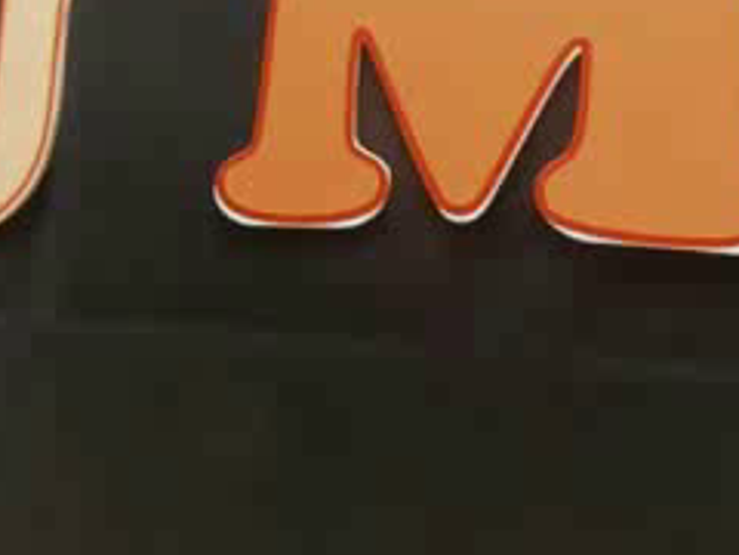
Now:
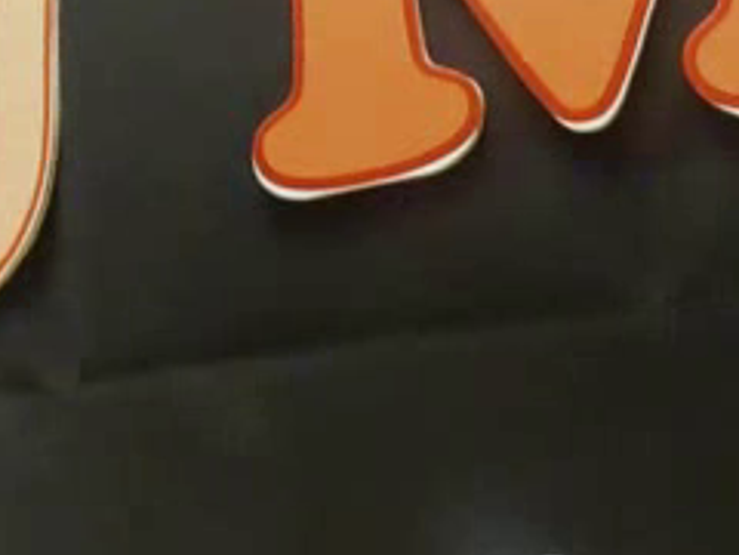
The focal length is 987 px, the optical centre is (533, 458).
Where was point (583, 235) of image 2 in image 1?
[444, 288]
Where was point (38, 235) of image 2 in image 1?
[29, 198]
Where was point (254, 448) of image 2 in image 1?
[180, 391]
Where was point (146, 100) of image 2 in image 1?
[133, 110]
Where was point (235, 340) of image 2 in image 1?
[178, 311]
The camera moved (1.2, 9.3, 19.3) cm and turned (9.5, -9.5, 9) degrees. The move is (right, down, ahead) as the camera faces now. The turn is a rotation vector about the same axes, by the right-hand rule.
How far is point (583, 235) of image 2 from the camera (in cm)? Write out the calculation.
Same point in image 1: (444, 288)
Lens distortion: too large to triangulate
Depth ≈ 41.2 cm
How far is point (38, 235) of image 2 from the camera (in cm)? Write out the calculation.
Same point in image 1: (29, 198)
Lens distortion: too large to triangulate
Depth ≈ 51.1 cm
